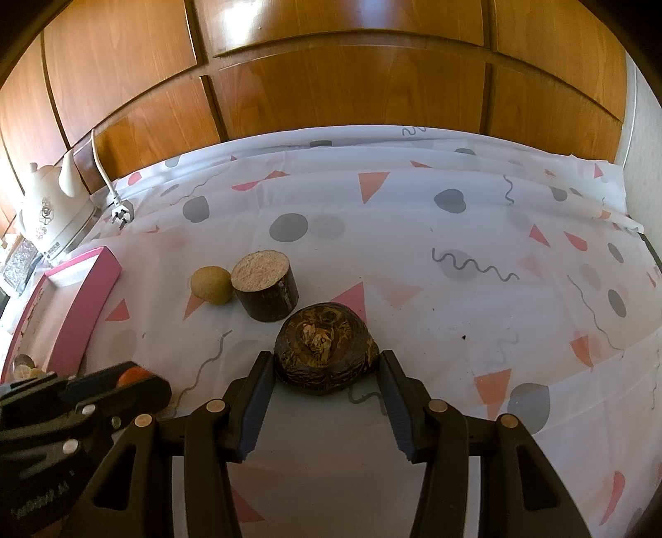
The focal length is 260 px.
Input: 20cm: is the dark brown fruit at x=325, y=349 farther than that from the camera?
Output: no
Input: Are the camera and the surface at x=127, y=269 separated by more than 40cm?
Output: no
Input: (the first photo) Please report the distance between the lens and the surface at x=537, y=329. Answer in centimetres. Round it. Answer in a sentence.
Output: The depth of the surface at x=537, y=329 is 11cm.
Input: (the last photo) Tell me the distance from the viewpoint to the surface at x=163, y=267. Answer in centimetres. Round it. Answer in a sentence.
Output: Measured from the camera, the surface at x=163, y=267 is 18cm away.
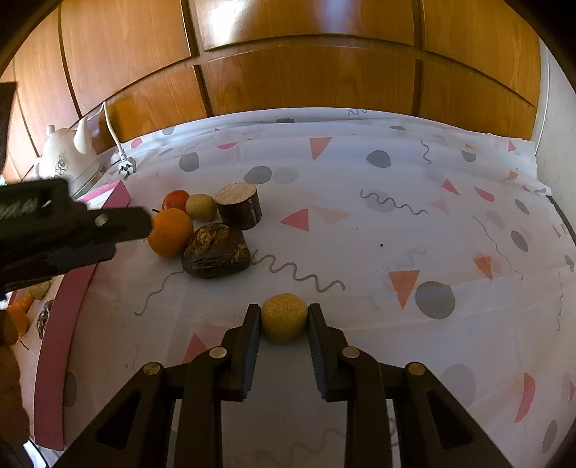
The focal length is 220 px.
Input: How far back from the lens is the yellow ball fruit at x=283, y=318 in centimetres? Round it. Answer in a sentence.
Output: The distance from the camera to the yellow ball fruit at x=283, y=318 is 10cm.
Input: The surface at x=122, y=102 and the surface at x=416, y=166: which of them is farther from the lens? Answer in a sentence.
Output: Seen from the camera, of the surface at x=122, y=102 and the surface at x=416, y=166 the further one is the surface at x=122, y=102.
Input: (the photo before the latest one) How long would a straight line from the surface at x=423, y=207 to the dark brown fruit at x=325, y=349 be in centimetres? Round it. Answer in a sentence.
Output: Going straight from the surface at x=423, y=207 to the dark brown fruit at x=325, y=349 covers 15cm.
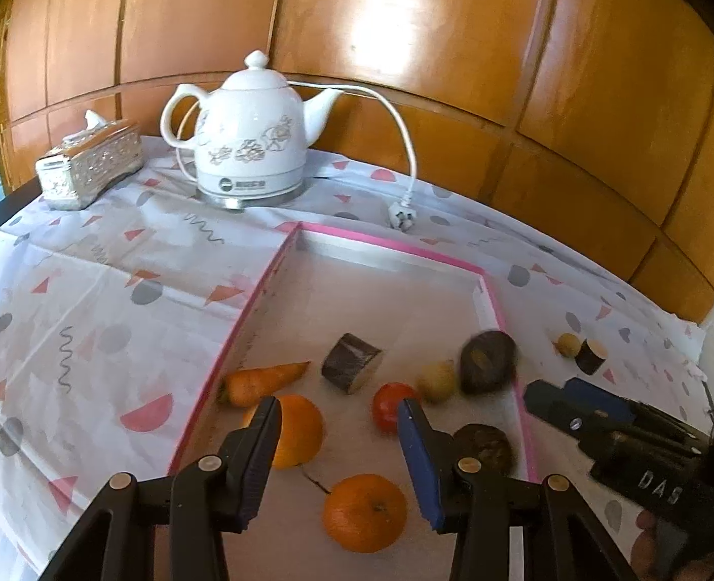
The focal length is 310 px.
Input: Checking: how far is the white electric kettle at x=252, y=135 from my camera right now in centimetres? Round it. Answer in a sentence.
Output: The distance between the lens and the white electric kettle at x=252, y=135 is 30cm.
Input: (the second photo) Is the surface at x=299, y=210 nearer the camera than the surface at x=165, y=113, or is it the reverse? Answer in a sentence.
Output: In the comparison between the surface at x=299, y=210 and the surface at x=165, y=113, the closer to the camera is the surface at x=299, y=210.
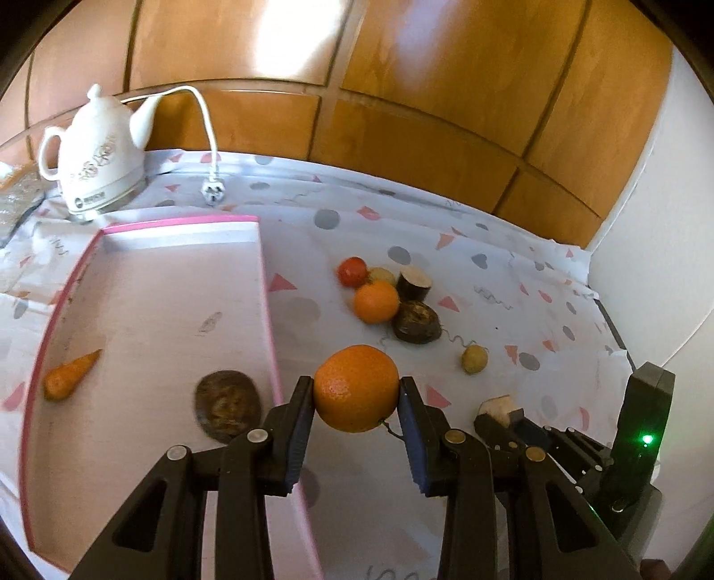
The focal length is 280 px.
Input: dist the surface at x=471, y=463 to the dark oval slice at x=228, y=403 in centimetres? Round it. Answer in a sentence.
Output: Going straight from the surface at x=471, y=463 to the dark oval slice at x=228, y=403 covers 12cm.
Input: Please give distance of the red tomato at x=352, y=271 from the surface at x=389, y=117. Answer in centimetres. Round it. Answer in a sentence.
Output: The distance of the red tomato at x=352, y=271 from the surface at x=389, y=117 is about 30cm.
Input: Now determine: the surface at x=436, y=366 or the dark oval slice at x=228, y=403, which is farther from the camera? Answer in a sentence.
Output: Checking the surface at x=436, y=366 against the dark oval slice at x=228, y=403, the farther from the camera turns out to be the surface at x=436, y=366.
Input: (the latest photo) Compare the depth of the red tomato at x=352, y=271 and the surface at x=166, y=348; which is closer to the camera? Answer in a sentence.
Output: For the red tomato at x=352, y=271 versus the surface at x=166, y=348, closer to the camera is the surface at x=166, y=348.
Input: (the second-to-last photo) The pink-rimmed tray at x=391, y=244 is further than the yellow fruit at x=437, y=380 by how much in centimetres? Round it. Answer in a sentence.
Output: Along the optical axis, the pink-rimmed tray at x=391, y=244 is offset behind the yellow fruit at x=437, y=380 by 10cm.
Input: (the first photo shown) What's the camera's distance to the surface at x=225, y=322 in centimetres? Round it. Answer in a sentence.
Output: The distance between the lens and the surface at x=225, y=322 is 14cm.
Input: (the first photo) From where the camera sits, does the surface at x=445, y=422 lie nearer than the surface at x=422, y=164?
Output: yes
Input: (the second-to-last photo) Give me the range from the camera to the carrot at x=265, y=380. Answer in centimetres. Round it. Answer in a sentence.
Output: The distance from the camera to the carrot at x=265, y=380 comes out to 16cm.
